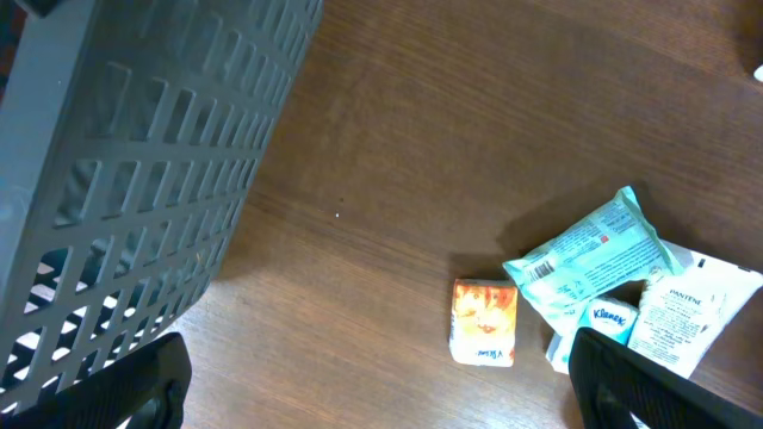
Query: Say which is more distant from the camera: the teal packet near [608, 252] or the grey basket near [149, 85].
Result: the teal packet
Query: From this vantage point, how far off is the orange box near [483, 315]? Roughly is fine. Say it as you would aloud.
Result: three hundred forty-five millimetres
Query: Is the orange box near [483, 315]'s width under 77 millimetres? (yes/no)
Result: yes
